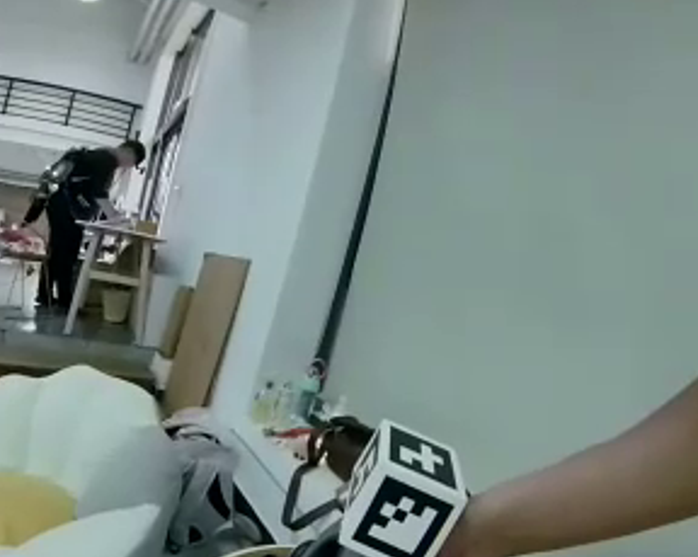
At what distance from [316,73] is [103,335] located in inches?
80.59

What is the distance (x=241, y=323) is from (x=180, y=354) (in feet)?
2.21

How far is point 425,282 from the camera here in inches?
51.25

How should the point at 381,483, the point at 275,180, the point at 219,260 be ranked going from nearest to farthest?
1. the point at 381,483
2. the point at 275,180
3. the point at 219,260

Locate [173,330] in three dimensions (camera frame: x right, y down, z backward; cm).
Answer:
(-108.9, 29.2, -213.4)

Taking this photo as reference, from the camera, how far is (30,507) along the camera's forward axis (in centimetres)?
53.8

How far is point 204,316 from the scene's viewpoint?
190.8cm

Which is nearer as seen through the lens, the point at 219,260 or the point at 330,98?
the point at 330,98

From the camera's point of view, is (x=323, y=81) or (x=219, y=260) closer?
(x=323, y=81)

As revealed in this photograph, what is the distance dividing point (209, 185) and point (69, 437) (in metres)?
1.93

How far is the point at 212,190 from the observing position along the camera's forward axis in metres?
2.33

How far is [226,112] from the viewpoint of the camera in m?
2.44

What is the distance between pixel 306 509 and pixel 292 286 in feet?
2.71

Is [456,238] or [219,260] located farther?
[219,260]

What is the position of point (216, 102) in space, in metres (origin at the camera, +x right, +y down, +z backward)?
(-0.878, -1.354, -2.660)

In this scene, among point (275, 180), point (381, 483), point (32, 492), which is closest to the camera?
point (381, 483)

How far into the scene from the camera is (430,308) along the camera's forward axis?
125.4 centimetres

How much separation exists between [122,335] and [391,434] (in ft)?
8.49

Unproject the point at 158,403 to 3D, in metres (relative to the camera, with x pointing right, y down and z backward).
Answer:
(-1.161, 0.747, -1.976)

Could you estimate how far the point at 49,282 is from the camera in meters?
2.25

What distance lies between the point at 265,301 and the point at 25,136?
18.490 ft

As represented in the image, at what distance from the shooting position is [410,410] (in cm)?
117.9

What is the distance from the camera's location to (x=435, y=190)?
136.6cm
